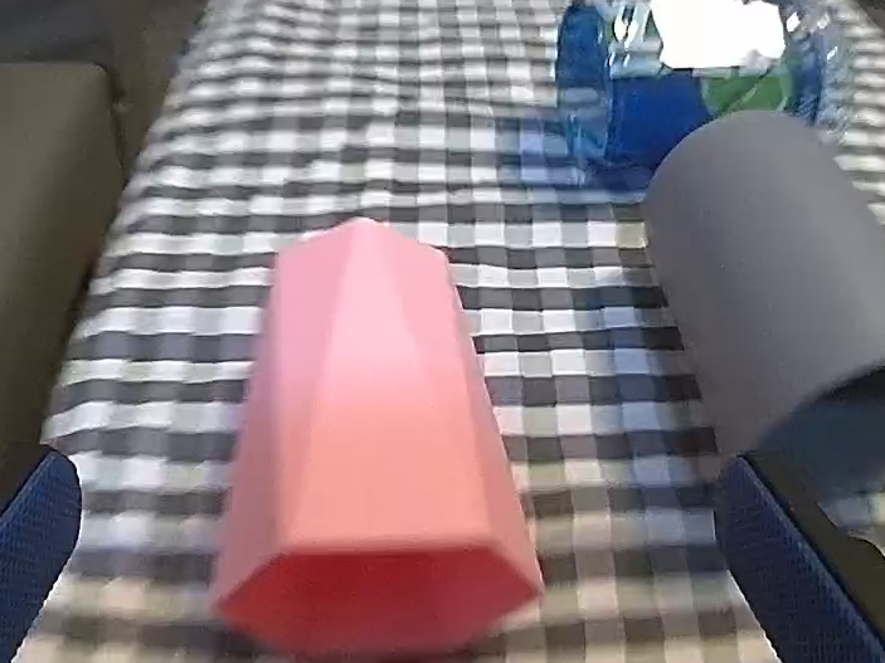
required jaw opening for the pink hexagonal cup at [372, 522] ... 58 mm
